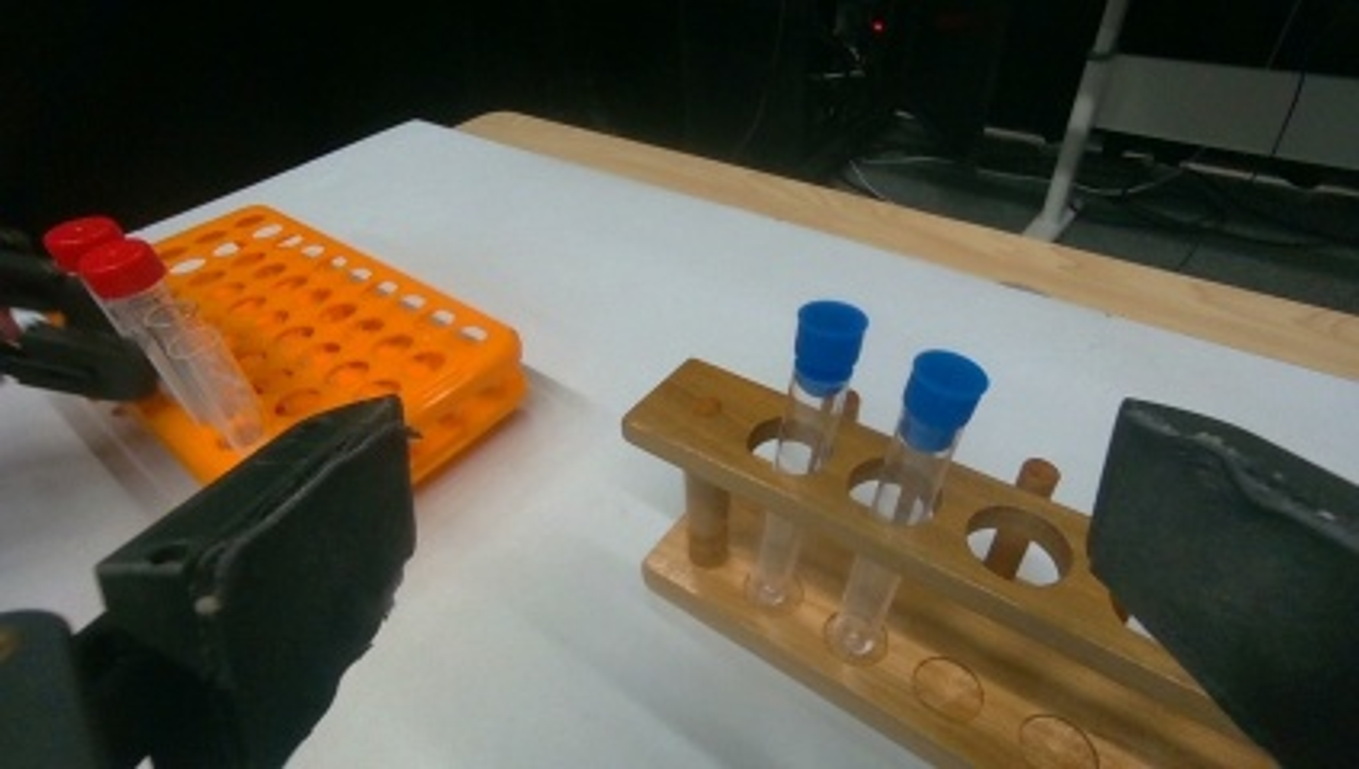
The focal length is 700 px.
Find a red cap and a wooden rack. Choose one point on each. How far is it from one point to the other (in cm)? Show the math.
Red cap: pixel (120, 264), depth ≈ 22.1 cm
Wooden rack: pixel (1011, 680), depth ≈ 20.5 cm
Offset in the image plane ≈ 30.4 cm
Depth offset = 22.1 - 20.5 = 1.6 cm
Straight-line distance = √(offset in the image plane² + depth offset²) = √(30.4² + 1.6²) = 30.4 cm
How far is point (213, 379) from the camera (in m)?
0.227
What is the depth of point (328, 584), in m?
0.068
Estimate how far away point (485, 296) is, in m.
0.413
